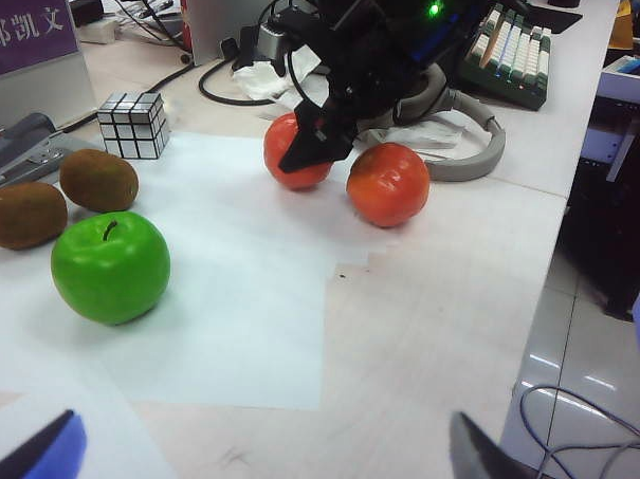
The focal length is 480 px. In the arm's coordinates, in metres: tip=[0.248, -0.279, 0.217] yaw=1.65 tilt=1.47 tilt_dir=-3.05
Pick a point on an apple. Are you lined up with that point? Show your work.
Apple: pixel (109, 262)
Going straight down, the gripper lands: below the picture
Error right in the picture ≈ -0.137 m
Error up in the picture ≈ 0.196 m
Picture right, in the arm's axes = (cos(yaw), sin(yaw)) = (cos(1.65), sin(1.65)) = (-0.079, 0.997)
Picture up, in the arm's axes = (-sin(yaw), cos(yaw)) = (-0.997, -0.079)
Move = error right * picture right + error up * picture up = -0.137 * (-0.079, 0.997) + 0.196 * (-0.997, -0.079) = (-0.185, -0.152) m
Target = tip + move = (0.248, -0.279) + (-0.185, -0.152) = (0.063, -0.431) m
Distance to move = sqrt((-0.185)^2 + (-0.152)^2) = 0.239 m
Lined up (within 0.02 m)? 0.239 >= 0.02, so no
